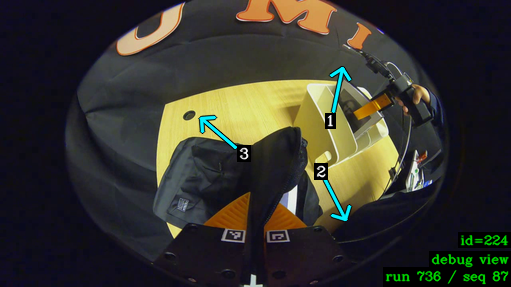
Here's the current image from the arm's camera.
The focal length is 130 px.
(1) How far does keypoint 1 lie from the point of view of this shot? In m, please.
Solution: Depth: 0.48m.
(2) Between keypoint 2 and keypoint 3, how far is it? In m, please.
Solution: I'd say 0.68m.
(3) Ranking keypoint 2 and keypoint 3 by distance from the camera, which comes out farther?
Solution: Keypoint 3 is further away.
